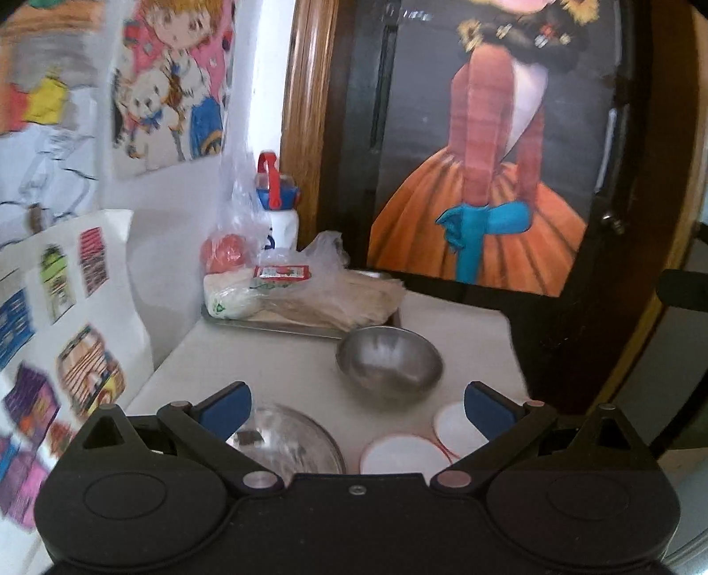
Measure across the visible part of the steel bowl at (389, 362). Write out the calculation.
Actual size: about 12.6 cm
Edge pixels: (337, 346), (439, 380)
Apparent size = sqrt((439 - 337)^2 + (380 - 346)^2) = 108 px
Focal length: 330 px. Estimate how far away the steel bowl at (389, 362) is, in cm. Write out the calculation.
Depth = focal length * actual size / apparent size = 330 * 12.6 / 108 = 38.5 cm
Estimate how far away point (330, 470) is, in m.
0.271
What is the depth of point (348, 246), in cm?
89.2
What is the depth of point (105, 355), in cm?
27.9
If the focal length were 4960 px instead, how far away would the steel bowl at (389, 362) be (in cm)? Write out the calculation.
Depth = focal length * actual size / apparent size = 4960 * 12.6 / 108 = 578.7 cm
